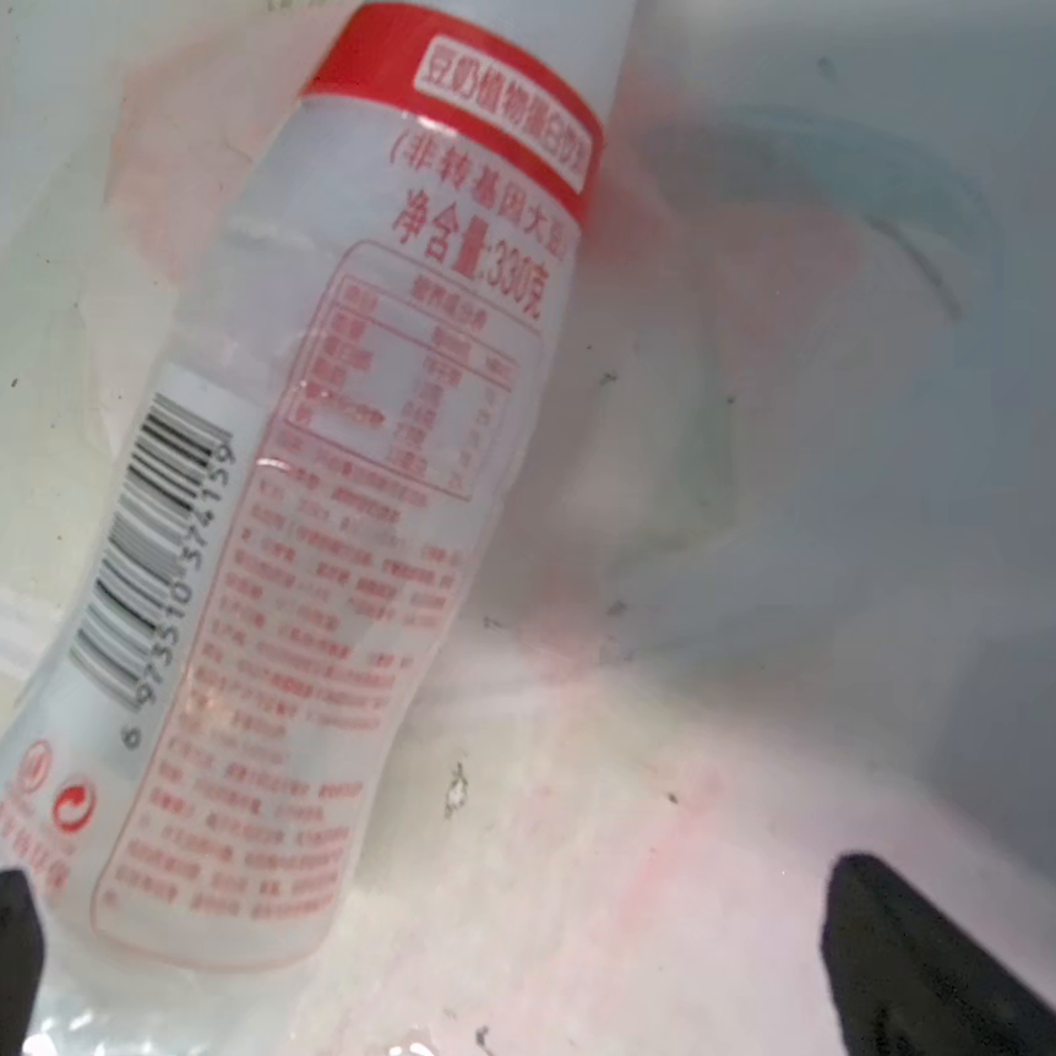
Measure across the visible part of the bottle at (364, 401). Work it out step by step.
Real size ≈ 5.0 cm
Edge pixels: (175, 320), (518, 467)
Size in the image = √((518 − 175)² + (467 − 320)²) = 373 px
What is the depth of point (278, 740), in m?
0.10
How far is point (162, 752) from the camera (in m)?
0.10
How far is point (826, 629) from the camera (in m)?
0.12
